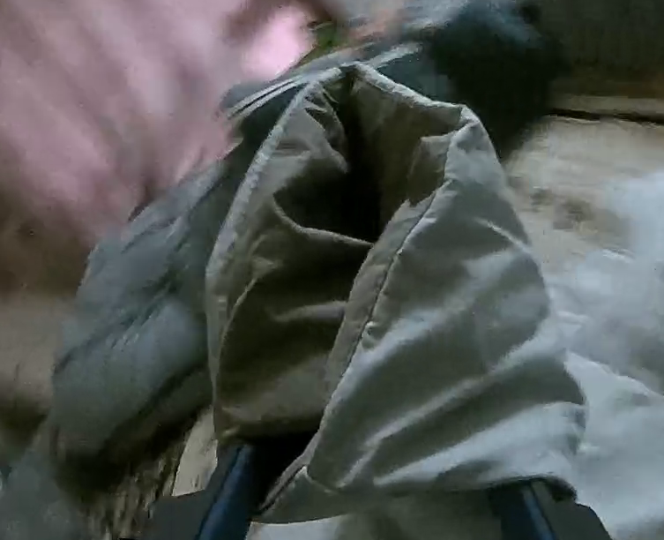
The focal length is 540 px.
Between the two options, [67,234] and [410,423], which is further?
[67,234]

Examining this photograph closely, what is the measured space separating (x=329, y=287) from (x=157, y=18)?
195.7 cm

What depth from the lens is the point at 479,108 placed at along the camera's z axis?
0.88 meters

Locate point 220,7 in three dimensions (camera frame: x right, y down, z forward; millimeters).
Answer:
(-412, -946, 1774)

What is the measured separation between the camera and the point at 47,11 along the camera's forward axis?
5.464 ft

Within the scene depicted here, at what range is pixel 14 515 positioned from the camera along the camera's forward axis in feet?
3.25

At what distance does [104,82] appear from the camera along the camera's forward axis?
5.809 ft

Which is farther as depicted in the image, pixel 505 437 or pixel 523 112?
pixel 523 112

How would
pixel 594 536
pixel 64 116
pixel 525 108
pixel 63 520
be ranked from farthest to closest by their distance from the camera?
pixel 64 116
pixel 63 520
pixel 525 108
pixel 594 536

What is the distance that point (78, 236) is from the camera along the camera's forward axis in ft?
6.32

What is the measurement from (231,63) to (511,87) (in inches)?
49.02

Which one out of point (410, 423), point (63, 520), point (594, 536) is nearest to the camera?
point (594, 536)

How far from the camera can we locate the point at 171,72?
5.913ft

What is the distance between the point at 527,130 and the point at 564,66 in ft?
0.45

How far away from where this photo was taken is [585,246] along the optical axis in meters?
0.52

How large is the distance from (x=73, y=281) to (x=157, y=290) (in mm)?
1001

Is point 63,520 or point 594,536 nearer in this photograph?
point 594,536

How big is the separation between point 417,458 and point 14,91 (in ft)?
7.11

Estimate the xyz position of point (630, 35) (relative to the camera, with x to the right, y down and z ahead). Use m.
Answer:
(0.413, -0.346, 0.642)

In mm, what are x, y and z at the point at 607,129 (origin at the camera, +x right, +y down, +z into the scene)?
(376, -203, 671)

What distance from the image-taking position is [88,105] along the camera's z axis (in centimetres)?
178.5

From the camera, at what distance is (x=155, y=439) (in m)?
1.11

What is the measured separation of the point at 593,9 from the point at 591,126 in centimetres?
19.2
